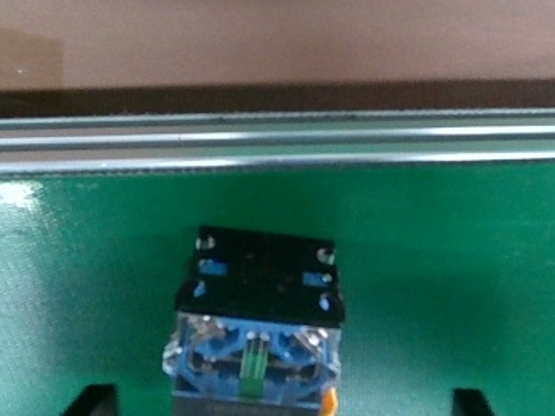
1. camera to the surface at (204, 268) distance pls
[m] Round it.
approximately 0.14m
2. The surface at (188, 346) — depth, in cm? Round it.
approximately 13cm
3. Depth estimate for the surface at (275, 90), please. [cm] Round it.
approximately 20cm
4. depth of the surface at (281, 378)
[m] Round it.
approximately 0.13m
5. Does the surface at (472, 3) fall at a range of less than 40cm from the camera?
yes
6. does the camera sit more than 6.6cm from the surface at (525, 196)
yes
